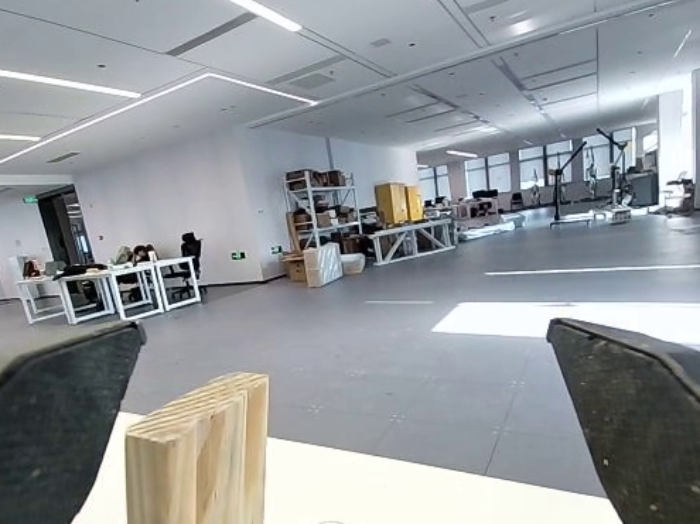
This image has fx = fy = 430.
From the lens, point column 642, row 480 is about 6.6 cm away.
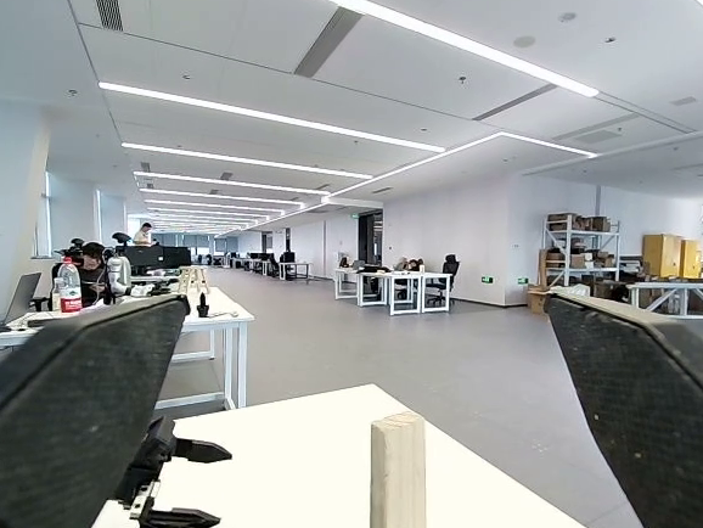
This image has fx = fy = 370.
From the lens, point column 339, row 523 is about 47.2 cm away.
